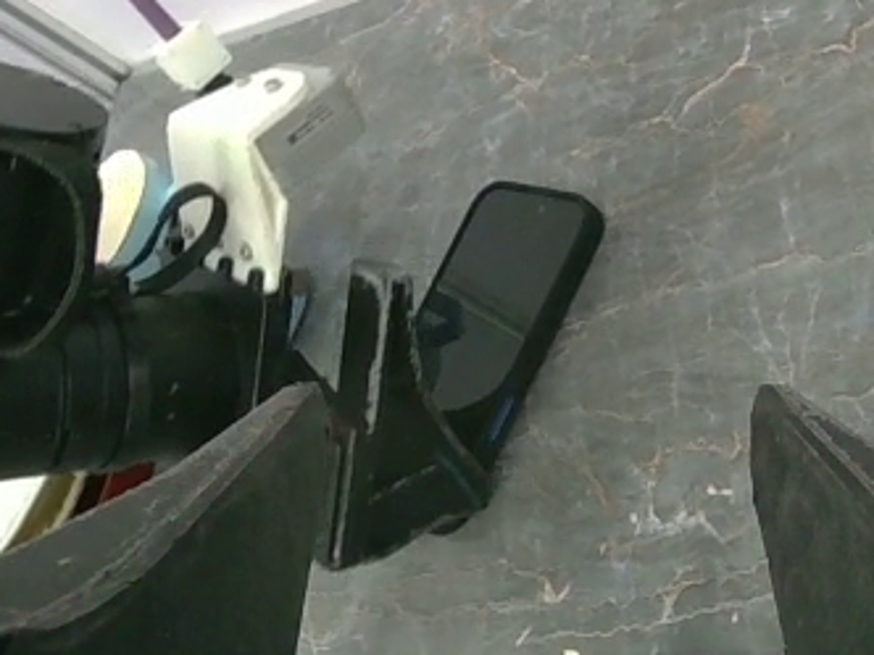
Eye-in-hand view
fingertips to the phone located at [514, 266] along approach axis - 20 cm
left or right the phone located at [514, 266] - Left
